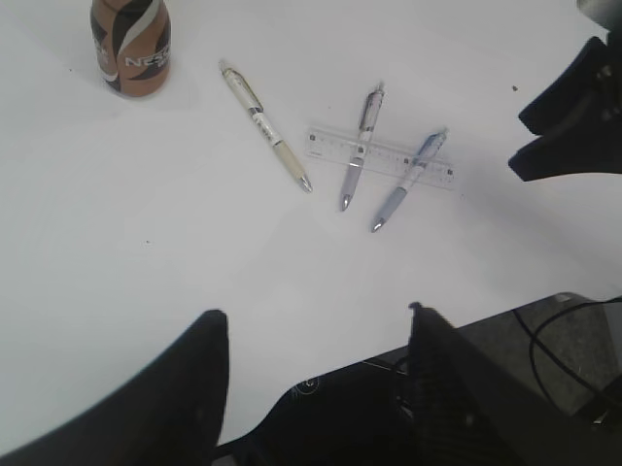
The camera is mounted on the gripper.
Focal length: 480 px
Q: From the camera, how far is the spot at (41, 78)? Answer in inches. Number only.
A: 16
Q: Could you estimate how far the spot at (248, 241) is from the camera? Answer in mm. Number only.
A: 425
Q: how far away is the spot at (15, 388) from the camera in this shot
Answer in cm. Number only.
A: 35
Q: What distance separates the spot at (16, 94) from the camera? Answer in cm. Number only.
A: 40
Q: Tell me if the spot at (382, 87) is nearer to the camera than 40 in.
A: yes
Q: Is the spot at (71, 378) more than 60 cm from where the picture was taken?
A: no
